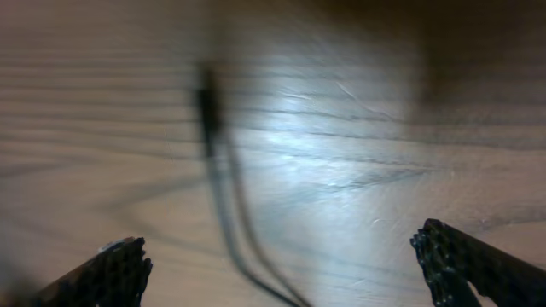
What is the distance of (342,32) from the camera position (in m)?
0.096

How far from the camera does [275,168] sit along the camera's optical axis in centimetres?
13.2

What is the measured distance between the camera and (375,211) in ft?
0.442

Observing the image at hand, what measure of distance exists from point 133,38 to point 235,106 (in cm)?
4.8

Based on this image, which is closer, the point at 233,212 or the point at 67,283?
the point at 67,283

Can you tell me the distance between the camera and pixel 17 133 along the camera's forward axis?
15.0 centimetres

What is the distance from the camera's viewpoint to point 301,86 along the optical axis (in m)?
0.108

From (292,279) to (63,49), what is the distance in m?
0.172

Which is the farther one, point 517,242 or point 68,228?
point 68,228

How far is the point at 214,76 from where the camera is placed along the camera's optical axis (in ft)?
0.369

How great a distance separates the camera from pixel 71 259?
8.36 inches

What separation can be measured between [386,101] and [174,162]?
4.05 inches

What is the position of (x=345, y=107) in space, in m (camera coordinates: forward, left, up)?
(0.109, -0.030, 0.017)

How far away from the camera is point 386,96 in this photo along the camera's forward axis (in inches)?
4.10

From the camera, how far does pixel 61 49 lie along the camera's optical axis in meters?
0.118

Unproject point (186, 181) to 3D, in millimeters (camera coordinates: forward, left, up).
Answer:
(146, 44, -15)

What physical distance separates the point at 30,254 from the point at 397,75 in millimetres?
288

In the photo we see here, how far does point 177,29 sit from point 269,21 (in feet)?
0.117

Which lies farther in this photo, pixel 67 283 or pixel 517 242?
pixel 517 242

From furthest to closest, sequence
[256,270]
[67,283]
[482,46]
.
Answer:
[256,270]
[482,46]
[67,283]

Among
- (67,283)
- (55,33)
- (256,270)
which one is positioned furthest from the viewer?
(256,270)

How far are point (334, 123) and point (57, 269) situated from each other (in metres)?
0.254

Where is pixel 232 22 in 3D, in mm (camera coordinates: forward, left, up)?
(100, 14, 47)
